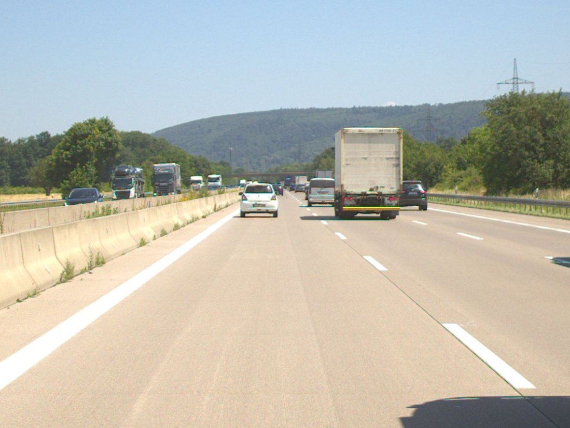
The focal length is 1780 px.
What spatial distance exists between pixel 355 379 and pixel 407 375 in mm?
474

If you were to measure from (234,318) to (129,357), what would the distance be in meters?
4.57

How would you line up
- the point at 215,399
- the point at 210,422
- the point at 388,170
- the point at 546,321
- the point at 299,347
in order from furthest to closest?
the point at 388,170 > the point at 546,321 > the point at 299,347 > the point at 215,399 > the point at 210,422

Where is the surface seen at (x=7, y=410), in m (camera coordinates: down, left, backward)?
(1.30, 1.85, -11.87)

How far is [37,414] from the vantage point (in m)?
11.7

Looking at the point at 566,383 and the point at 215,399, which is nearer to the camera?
the point at 215,399

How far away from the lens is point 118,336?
682 inches

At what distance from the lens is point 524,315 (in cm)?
2032

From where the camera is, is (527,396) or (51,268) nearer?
(527,396)

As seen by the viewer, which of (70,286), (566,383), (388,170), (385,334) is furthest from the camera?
(388,170)

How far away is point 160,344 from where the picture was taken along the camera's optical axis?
651 inches

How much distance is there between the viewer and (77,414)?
459 inches

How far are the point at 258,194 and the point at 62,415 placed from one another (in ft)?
216

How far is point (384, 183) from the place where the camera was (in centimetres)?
7281

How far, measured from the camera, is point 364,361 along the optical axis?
15.0m

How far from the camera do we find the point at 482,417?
11.5 metres

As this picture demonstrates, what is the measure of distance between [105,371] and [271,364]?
1422mm

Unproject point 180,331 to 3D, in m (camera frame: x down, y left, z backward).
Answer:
(1.18, 1.06, -18.01)

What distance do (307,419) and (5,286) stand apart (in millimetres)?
10387

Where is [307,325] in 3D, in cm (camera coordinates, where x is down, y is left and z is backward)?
(116, -23, -1868)

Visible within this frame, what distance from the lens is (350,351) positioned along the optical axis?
15.9 meters

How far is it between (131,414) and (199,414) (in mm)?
444
